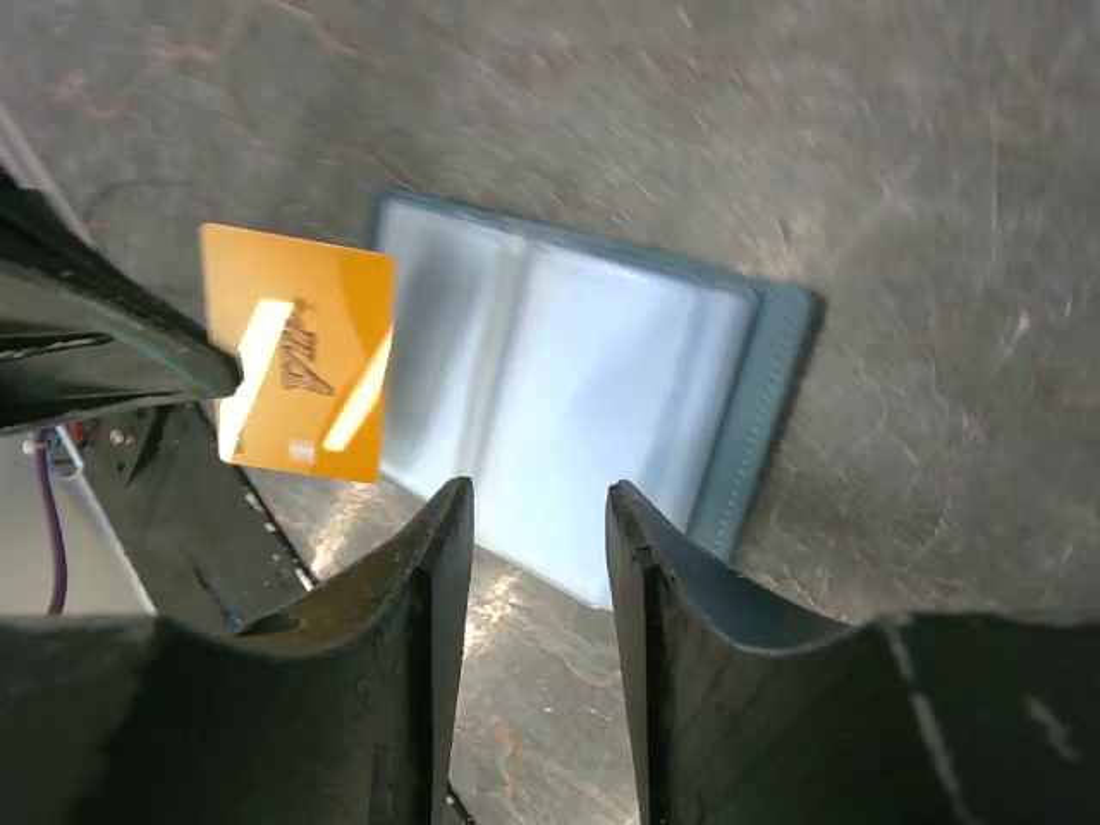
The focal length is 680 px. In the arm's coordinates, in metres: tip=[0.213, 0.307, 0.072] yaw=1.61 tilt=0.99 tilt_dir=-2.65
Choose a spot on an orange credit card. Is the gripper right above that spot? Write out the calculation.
Orange credit card: pixel (301, 378)
Where the gripper would land: (627, 473)
Gap right in the picture ≈ -0.091 m
Gap up in the picture ≈ 0.028 m
Picture right, in the arm's axes = (cos(yaw), sin(yaw)) = (cos(1.61), sin(1.61)) = (-0.039, 0.999)
Picture up, in the arm's axes = (-sin(yaw), cos(yaw)) = (-0.999, -0.039)
Move = gap right × picture right + gap up × picture up = -0.091 × (-0.039, 0.999) + 0.028 × (-0.999, -0.039) = (-0.024, -0.092) m
New position = tip + move = (0.213, 0.307) + (-0.024, -0.092) = (0.189, 0.215) m
Distance to move = √((-0.024)² + (-0.092)²) = 0.095 m
Lined up (within 0.02 m)? 0.095 ≥ 0.02, so no
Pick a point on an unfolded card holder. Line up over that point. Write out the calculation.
Unfolded card holder: pixel (568, 403)
Where the gripper would land: (627, 473)
Gap right in the picture ≈ -0.018 m
Gap up in the picture ≈ 0.020 m
Picture right, in the arm's axes = (cos(yaw), sin(yaw)) = (cos(1.61), sin(1.61)) = (-0.039, 0.999)
Picture up, in the arm's axes = (-sin(yaw), cos(yaw)) = (-0.999, -0.039)
Move = gap right × picture right + gap up × picture up = -0.018 × (-0.039, 0.999) + 0.020 × (-0.999, -0.039) = (-0.019, -0.019) m
New position = tip + move = (0.213, 0.307) + (-0.019, -0.019) = (0.194, 0.288) m
Distance to move = √((-0.019)² + (-0.019)²) = 0.027 m
Lined up already (within 0.02 m)? 0.027 ≥ 0.02, so no
